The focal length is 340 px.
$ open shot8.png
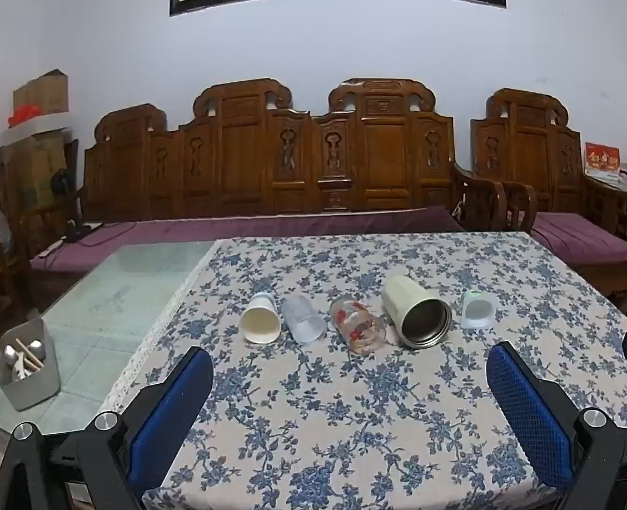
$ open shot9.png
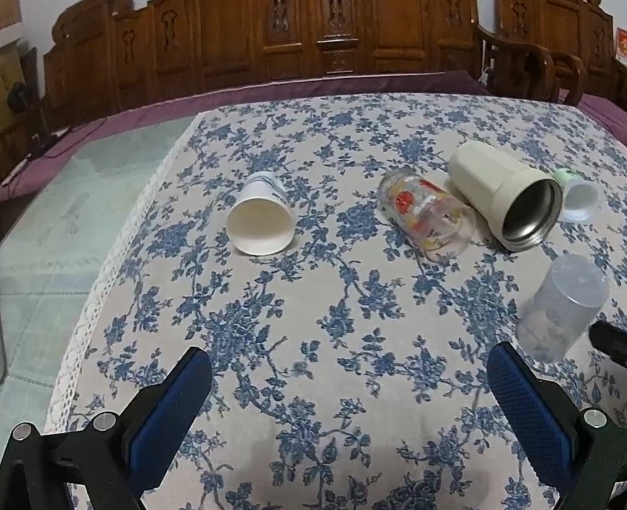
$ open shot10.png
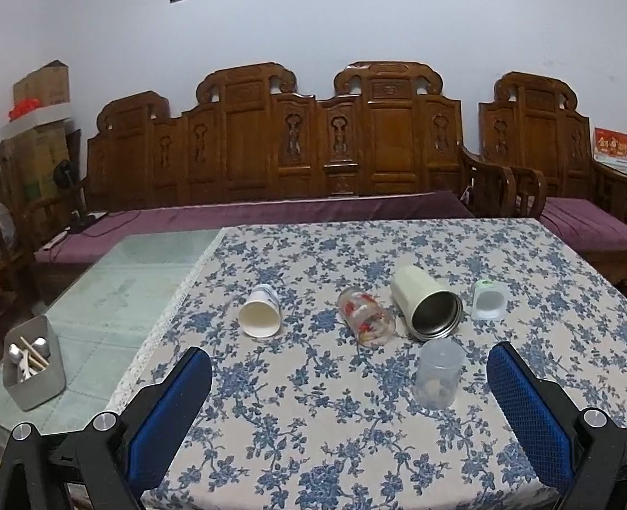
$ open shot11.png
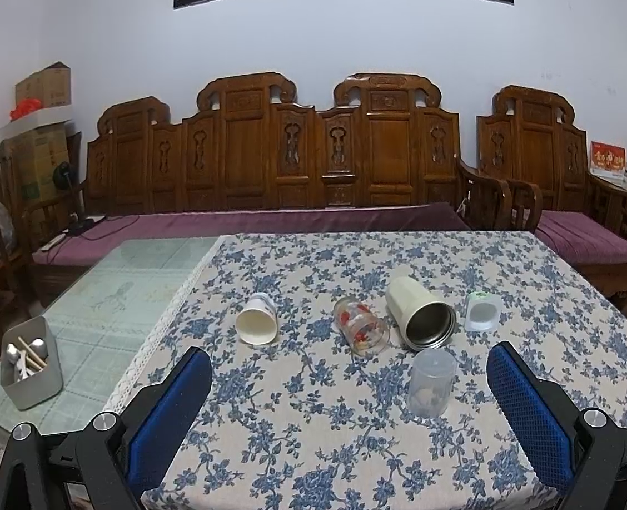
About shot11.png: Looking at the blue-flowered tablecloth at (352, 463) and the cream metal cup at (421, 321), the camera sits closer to the blue-flowered tablecloth.
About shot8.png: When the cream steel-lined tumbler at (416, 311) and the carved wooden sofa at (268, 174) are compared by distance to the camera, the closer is the cream steel-lined tumbler.
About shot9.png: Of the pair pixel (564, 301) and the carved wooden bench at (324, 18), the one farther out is the carved wooden bench at (324, 18).
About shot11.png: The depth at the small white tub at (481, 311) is 54 cm.
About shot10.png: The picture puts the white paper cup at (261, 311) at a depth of 55 cm.
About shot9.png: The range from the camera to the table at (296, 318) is 30 cm.
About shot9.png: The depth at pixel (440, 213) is 30 cm.
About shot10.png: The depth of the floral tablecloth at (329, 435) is 38 cm.
